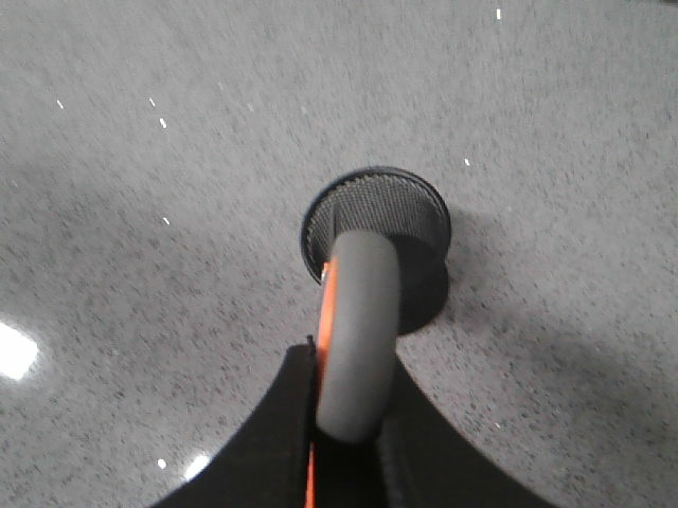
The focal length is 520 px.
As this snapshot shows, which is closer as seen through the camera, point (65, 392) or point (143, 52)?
point (65, 392)

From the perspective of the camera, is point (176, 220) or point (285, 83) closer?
point (176, 220)

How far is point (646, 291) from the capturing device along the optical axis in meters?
0.35

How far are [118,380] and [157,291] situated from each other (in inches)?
2.90

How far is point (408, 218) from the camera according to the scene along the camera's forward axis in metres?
0.35

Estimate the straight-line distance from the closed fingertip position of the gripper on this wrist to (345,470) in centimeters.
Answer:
3.0

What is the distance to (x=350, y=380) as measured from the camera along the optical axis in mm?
80

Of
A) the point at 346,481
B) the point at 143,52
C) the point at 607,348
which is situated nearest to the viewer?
the point at 346,481

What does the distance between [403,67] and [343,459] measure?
1.422 feet

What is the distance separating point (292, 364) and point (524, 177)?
34.3 centimetres

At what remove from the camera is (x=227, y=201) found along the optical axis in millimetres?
450

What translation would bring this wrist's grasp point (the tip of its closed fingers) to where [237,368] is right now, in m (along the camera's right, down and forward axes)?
(-0.079, 0.062, 0.270)

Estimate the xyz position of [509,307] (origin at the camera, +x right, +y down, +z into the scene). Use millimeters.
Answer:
(116, 45, 364)

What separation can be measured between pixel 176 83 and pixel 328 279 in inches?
19.13

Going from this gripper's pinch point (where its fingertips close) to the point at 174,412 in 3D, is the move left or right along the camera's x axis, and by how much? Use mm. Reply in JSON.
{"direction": "left", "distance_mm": 125}

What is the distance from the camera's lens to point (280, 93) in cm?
48.8

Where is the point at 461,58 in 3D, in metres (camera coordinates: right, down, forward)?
(0.105, -0.163, 0.461)

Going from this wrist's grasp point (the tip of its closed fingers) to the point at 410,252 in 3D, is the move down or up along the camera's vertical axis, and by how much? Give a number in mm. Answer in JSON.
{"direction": "up", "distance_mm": 25}

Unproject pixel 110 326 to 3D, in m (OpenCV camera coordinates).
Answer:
(-0.189, 0.068, 0.424)

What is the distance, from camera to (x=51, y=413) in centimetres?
40.4

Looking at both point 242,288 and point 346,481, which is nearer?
point 346,481

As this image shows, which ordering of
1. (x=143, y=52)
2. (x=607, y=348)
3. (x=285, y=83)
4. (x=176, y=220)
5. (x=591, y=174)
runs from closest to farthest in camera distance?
1. (x=607, y=348)
2. (x=591, y=174)
3. (x=176, y=220)
4. (x=285, y=83)
5. (x=143, y=52)

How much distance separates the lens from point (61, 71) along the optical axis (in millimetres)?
563

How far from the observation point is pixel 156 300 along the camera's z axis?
0.42 metres

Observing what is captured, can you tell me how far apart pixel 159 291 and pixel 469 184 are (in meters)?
0.27

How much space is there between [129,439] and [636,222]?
39.6 cm

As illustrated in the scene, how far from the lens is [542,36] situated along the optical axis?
0.45 m
